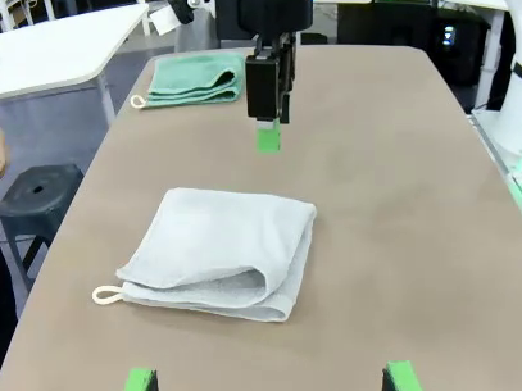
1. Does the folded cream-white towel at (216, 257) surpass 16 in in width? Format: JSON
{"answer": false}
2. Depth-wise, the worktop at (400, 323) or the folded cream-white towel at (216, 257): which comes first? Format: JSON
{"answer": "worktop"}
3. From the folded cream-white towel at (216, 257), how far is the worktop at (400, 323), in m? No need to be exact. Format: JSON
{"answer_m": 0.21}
